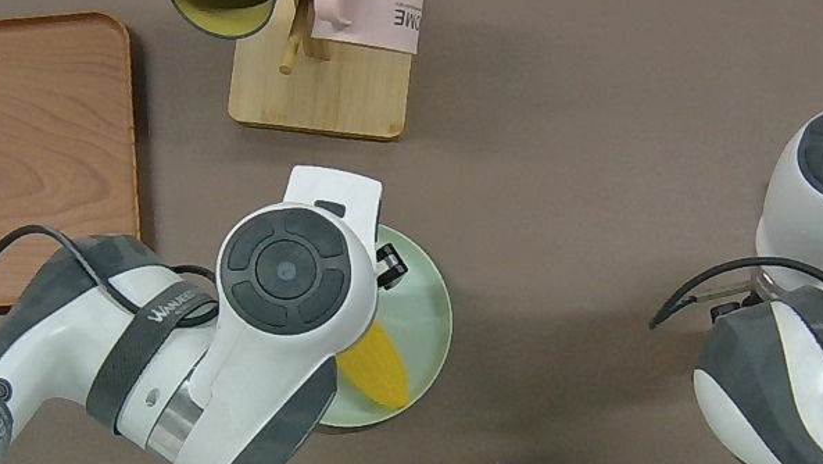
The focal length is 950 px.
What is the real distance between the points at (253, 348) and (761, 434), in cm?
28.2
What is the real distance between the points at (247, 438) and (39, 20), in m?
0.549
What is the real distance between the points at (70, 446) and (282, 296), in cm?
43.2
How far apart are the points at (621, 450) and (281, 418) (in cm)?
41.2
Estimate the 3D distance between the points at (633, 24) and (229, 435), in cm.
59.0
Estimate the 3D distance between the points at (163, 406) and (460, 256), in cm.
39.7
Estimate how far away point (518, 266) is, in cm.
85.8
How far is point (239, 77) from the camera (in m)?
0.868
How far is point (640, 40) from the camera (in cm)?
88.0
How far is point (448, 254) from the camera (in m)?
0.859
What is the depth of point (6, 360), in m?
0.496
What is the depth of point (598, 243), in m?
0.859
